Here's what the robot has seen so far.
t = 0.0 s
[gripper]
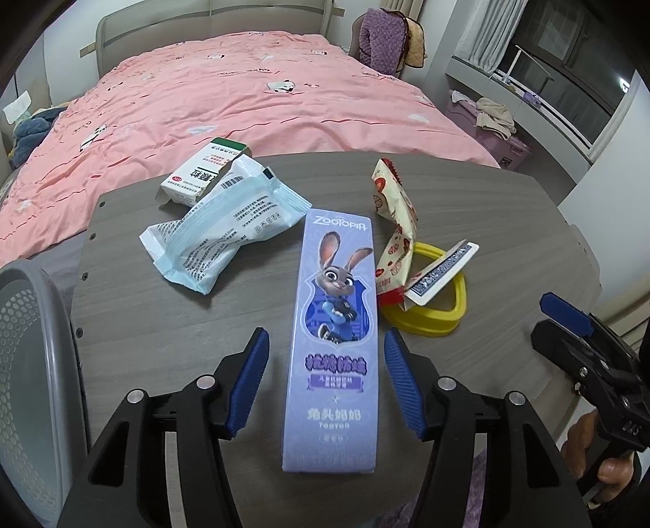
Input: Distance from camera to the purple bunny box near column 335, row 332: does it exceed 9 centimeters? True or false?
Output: True.
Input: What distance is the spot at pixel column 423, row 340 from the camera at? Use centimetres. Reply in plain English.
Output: Its depth is about 16.1 centimeters.
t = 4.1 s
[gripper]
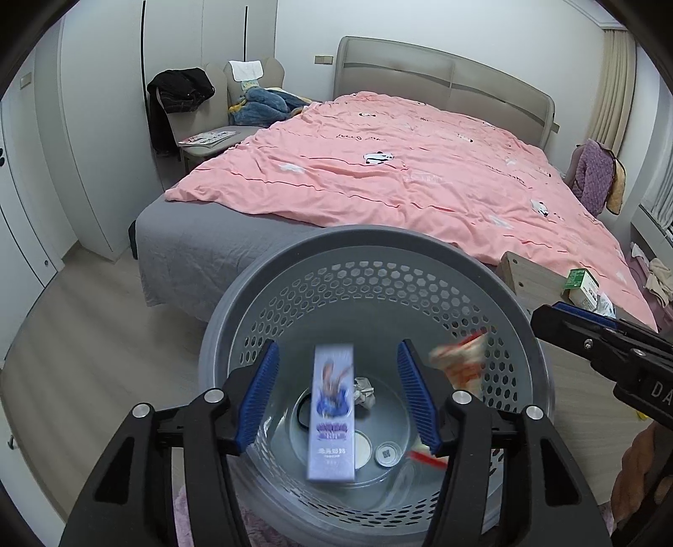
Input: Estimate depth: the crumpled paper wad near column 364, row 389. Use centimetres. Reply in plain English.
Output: About 32.7 centimeters from the camera.
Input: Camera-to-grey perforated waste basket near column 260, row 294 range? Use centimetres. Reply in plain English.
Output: 19.5 centimeters, roughly.
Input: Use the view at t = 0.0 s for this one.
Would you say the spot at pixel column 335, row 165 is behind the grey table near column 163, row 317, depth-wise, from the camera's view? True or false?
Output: True.
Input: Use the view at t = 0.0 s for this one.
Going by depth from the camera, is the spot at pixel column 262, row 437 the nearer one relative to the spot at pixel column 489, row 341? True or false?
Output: True.
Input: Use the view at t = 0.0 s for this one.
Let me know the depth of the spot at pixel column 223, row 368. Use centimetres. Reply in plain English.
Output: That's 8.4 centimeters.
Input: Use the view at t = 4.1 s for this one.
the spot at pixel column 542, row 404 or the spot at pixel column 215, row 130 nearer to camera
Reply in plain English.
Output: That would be the spot at pixel column 542, row 404.
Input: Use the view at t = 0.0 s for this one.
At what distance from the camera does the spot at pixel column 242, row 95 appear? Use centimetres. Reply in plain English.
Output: Around 49.5 centimeters.
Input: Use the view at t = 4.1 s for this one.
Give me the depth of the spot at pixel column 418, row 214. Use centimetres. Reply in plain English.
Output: I'd estimate 48.3 centimeters.
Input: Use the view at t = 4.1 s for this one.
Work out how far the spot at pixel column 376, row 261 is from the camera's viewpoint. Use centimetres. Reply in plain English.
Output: The camera is 25.8 centimeters from the spot at pixel column 376, row 261.
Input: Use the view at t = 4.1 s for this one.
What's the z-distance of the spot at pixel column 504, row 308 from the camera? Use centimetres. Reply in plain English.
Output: The depth is 20.4 centimeters.
